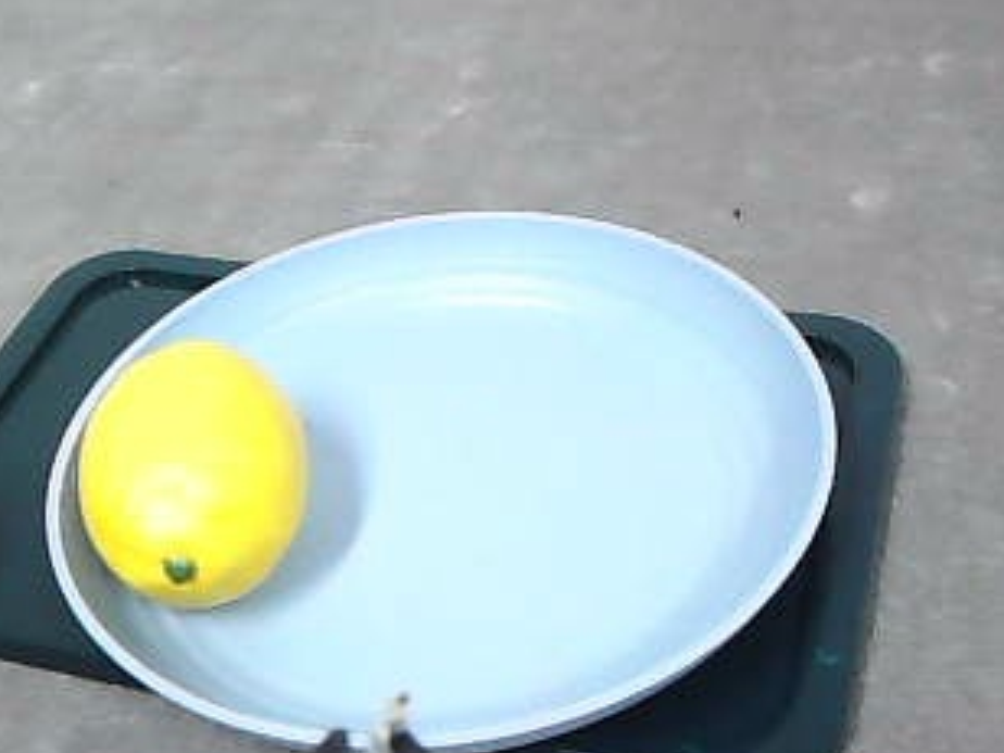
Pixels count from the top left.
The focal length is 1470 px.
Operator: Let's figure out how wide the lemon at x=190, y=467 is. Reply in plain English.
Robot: About 5.9 cm.
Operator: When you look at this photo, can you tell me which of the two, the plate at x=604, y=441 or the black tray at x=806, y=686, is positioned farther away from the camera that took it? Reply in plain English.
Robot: The plate, by depth.
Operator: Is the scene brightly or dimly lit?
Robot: Brightly lit.
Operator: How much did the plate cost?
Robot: Can't tell from the photo.
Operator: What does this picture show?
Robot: A yellow lemon sits at the left side of a pale blue plate, which rests on a dark tray on a grey surface.
